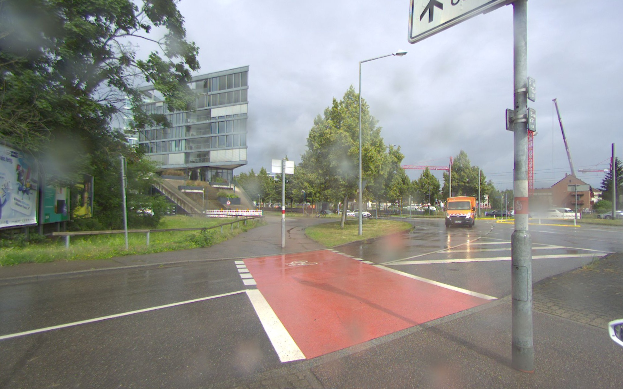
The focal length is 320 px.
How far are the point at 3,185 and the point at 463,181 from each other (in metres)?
77.5

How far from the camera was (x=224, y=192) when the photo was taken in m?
54.0

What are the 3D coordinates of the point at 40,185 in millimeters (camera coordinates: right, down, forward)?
(-10945, -452, 12784)

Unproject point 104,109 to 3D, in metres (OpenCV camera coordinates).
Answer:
(-9.57, -3.85, 14.63)

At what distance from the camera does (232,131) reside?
65623 millimetres

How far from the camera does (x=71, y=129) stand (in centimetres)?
1348

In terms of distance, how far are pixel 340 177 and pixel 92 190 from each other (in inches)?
669

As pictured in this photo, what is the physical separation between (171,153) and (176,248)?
6799cm

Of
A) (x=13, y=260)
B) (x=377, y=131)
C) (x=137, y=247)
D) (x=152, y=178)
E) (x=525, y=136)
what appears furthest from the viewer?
(x=377, y=131)

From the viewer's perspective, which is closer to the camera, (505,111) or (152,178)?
(505,111)

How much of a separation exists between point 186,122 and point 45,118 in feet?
209

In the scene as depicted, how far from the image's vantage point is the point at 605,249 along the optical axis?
10369 mm

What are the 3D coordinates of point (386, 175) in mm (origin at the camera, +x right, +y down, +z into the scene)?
(7414, -2108, 32690)

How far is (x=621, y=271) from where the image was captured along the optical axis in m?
6.78

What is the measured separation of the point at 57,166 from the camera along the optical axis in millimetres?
11975

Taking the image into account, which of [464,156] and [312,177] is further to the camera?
[464,156]

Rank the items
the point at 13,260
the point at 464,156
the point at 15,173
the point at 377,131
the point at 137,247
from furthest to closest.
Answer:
the point at 464,156 > the point at 377,131 > the point at 15,173 > the point at 137,247 > the point at 13,260

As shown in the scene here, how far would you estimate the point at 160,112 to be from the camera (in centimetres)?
1400

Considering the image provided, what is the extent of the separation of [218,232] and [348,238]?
20.0 ft

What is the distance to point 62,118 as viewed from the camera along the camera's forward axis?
38.2 feet

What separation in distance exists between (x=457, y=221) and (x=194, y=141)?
62413 mm

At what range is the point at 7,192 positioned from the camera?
33.8 feet

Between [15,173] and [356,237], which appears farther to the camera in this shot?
[356,237]
